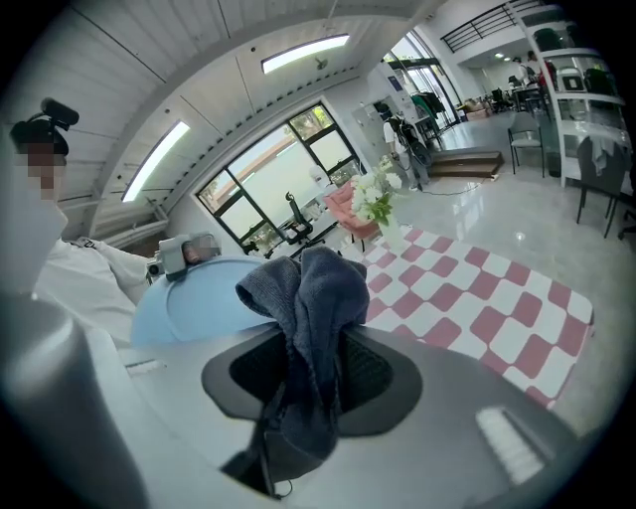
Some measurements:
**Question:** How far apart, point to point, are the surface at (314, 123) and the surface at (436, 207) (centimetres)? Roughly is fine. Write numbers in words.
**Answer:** three hundred three centimetres

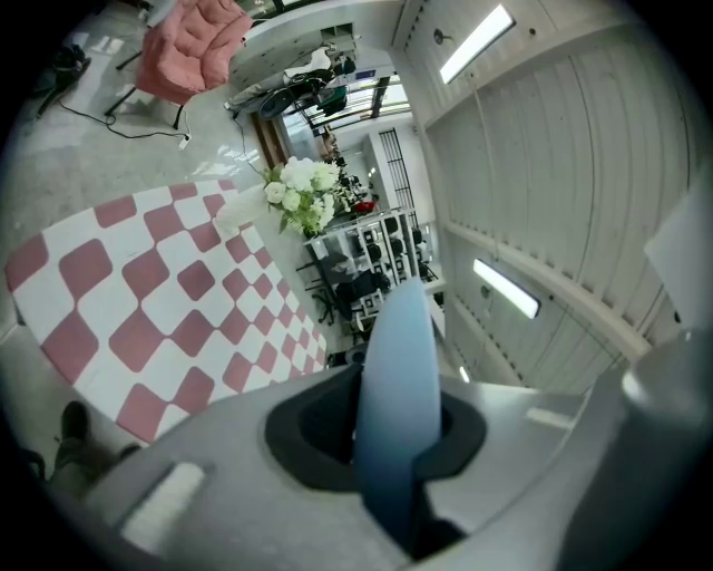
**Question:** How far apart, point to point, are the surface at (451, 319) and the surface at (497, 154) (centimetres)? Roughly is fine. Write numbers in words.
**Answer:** three hundred ninety-seven centimetres

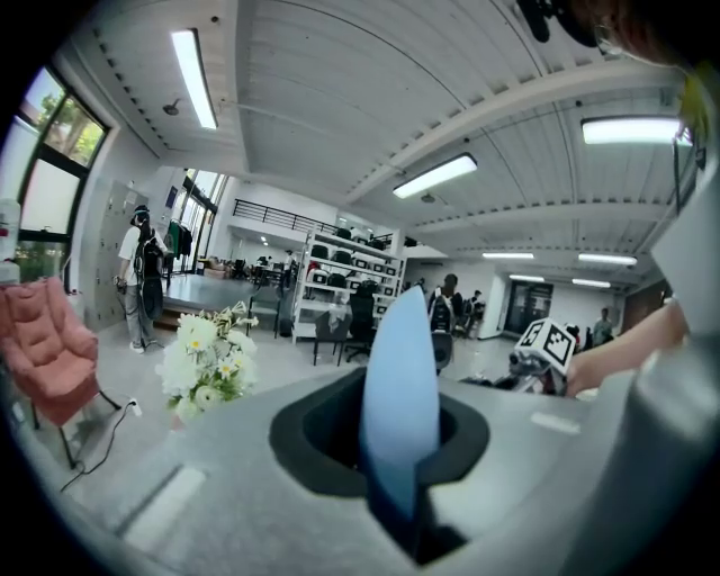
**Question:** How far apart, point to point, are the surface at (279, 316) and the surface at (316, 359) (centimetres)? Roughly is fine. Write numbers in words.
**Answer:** one hundred seventeen centimetres

